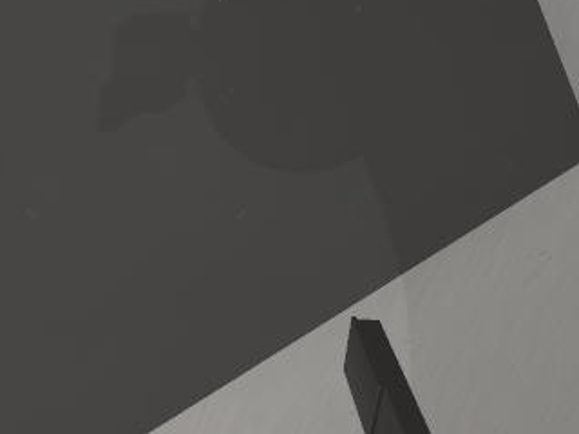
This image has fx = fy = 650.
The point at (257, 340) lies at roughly 212 millimetres from the camera.
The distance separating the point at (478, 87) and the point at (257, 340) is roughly 105 millimetres.
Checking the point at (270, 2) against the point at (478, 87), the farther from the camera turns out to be the point at (478, 87).
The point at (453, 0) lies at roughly 203 millimetres from the camera.
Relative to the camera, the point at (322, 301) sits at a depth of 216 millimetres.
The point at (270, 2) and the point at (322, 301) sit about 94 millimetres from each other.
